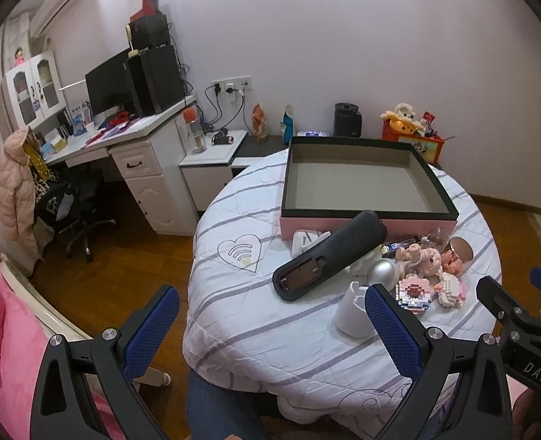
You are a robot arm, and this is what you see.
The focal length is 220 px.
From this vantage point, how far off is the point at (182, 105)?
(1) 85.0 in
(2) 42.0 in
2
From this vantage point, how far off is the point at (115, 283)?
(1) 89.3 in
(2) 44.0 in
2
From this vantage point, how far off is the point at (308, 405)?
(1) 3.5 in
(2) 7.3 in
2
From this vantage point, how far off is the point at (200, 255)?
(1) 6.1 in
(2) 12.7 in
2
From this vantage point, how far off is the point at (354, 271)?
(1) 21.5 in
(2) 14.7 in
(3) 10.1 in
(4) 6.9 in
3
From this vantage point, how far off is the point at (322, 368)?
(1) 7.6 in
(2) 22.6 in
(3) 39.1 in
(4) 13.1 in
1
